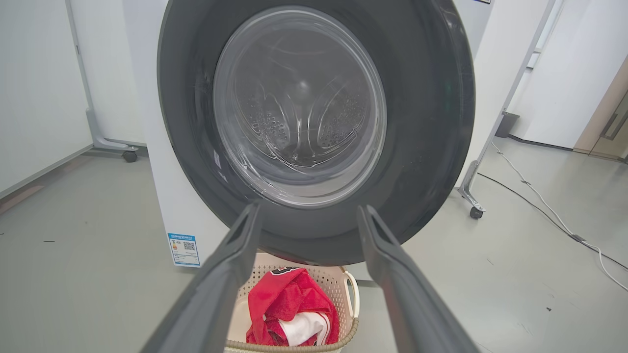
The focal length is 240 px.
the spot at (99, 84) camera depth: 95.2 cm
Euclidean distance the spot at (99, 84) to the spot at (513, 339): 174.7 cm
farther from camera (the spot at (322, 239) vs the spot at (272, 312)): The spot at (272, 312)
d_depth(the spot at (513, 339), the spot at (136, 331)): 23.3 cm
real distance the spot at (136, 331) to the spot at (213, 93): 46.7 cm
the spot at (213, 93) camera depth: 39.8 cm
